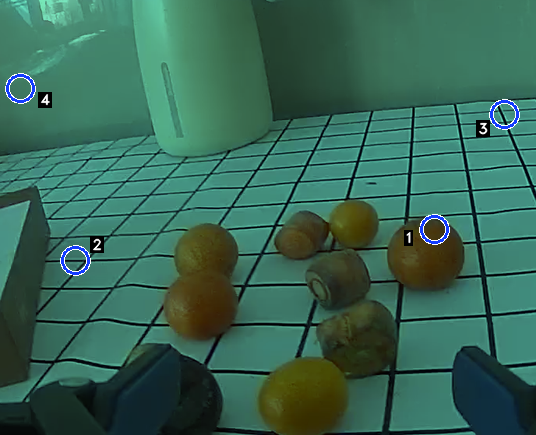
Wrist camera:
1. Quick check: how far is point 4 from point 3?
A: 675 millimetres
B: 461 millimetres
A
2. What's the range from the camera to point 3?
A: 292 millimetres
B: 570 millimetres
B
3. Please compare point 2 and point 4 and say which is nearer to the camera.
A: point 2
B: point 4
A
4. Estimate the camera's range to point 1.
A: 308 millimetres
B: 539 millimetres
A
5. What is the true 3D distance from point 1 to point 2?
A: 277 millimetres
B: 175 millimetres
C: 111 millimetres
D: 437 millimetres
A
